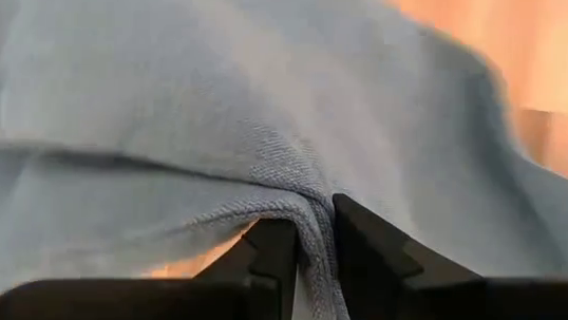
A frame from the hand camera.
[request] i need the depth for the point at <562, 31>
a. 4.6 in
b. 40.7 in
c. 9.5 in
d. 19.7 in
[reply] c
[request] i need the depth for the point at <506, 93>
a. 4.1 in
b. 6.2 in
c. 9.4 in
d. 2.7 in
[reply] c
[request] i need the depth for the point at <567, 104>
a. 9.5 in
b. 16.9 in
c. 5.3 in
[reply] a
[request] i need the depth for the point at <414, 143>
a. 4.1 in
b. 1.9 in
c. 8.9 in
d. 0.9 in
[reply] c
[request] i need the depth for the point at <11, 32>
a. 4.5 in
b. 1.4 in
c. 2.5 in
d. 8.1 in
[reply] d
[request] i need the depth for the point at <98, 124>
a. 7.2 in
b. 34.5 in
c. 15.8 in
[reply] a
